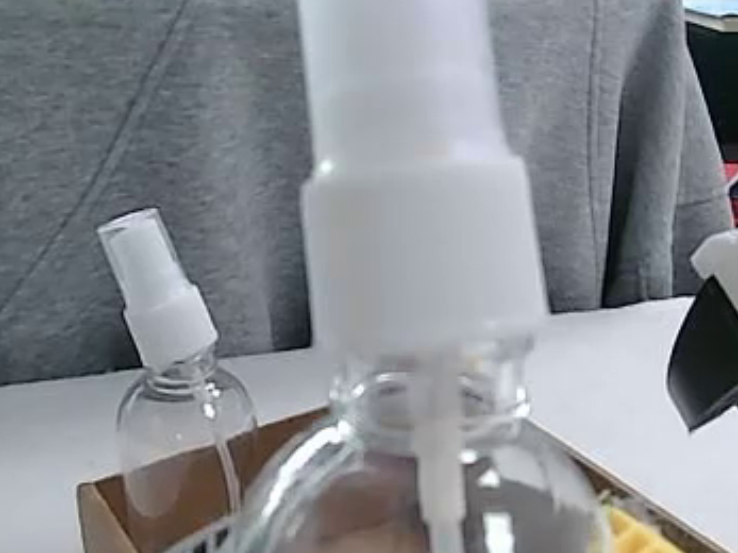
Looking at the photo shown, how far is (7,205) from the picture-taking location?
0.49 m

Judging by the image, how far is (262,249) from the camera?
1.747ft

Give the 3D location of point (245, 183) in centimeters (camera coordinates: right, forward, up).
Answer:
(-6.5, 51.1, 4.9)

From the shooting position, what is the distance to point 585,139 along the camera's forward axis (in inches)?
22.46

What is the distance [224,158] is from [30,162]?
0.309 ft

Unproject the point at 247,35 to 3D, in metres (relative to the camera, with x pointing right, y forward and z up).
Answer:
(-0.060, 0.483, 0.119)

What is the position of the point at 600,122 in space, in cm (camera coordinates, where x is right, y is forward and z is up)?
(13.6, 56.9, 9.0)

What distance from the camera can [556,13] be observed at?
52.2cm

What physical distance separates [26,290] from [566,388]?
296 millimetres

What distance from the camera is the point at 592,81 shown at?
55.3 cm

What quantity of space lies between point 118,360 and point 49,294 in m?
0.06

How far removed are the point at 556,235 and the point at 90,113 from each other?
27.9 centimetres

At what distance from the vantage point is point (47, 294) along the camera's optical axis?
511 mm

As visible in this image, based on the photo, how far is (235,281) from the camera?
536 mm

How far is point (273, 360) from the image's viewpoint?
1.784 ft

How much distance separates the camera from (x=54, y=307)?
1.687 feet
